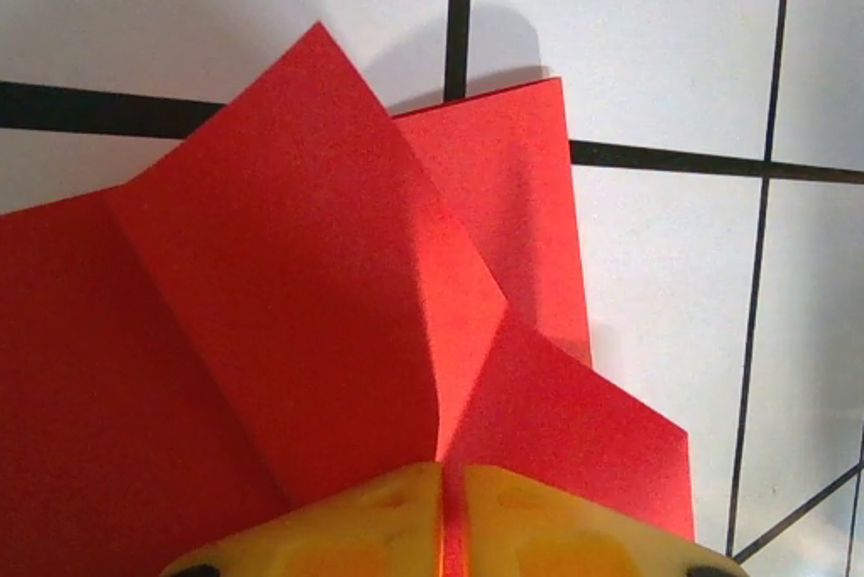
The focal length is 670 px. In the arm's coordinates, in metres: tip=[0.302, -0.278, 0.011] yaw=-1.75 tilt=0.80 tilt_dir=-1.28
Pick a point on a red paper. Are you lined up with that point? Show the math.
Red paper: pixel (173, 357)
Where the gripper would land if it went straight down: (432, 488)
Gap right in the image: about -0.035 m
Gap up in the image: about 0.026 m
Image right, in the arm's axes = (cos(yaw), sin(yaw)) = (cos(-1.75), sin(-1.75)) = (-0.178, -0.984)
Image up, in the arm's axes = (-sin(yaw), cos(yaw)) = (0.984, -0.178)
Move = gap right * image right + gap up * image up = -0.035 * (-0.178, -0.984) + 0.026 * (0.984, -0.178) = (0.032, 0.030) m
Goal = tip + move = (0.302, -0.278) + (0.032, 0.030) = (0.334, -0.248) m
Length of the move = sqrt(0.032^2 + 0.030^2) = 0.044 m
Lined up (within 0.02 m)? 0.044 >= 0.02, so no
